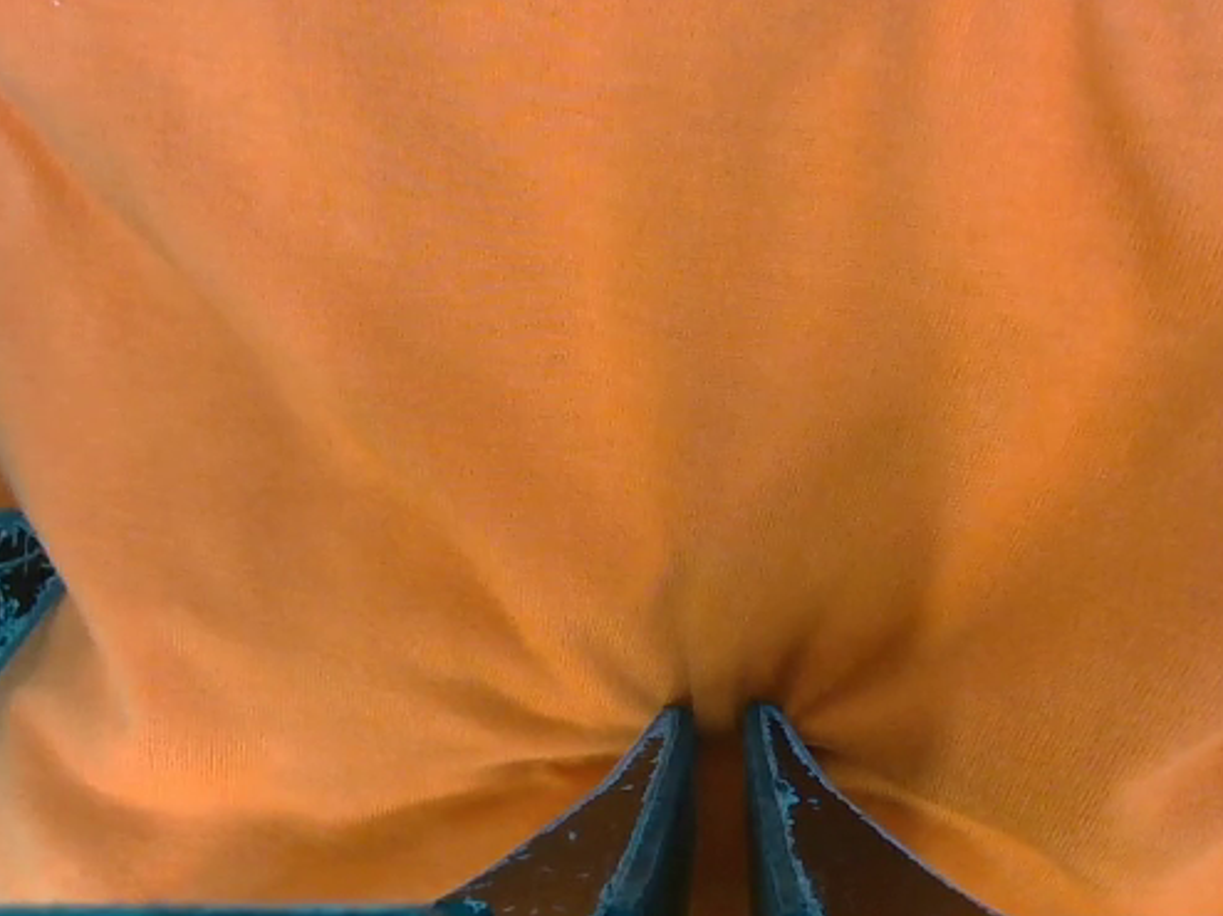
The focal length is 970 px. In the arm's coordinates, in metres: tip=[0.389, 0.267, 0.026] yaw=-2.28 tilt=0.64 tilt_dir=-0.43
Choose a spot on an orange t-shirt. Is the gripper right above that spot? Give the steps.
Orange t-shirt: pixel (1016, 387)
Going straight down, the gripper lands at: (718, 726)
Error right in the image ≈ 0.038 m
Error up in the image ≈ 0.052 m
Image right, in the arm's axes = (cos(yaw), sin(yaw)) = (cos(-2.28), sin(-2.28)) = (-0.651, -0.759)
Image up, in the arm's axes = (-sin(yaw), cos(yaw)) = (0.759, -0.651)
Move = error right * image right + error up * image up = 0.038 * (-0.651, -0.759) + 0.052 * (0.759, -0.651) = (0.015, -0.063) m
Target = tip + move = (0.389, 0.267) + (0.015, -0.063) = (0.404, 0.204) m
Distance to move = sqrt(0.015^2 + (-0.063)^2) = 0.065 m
Lined up (within 0.02 m)? 0.065 >= 0.02, so no
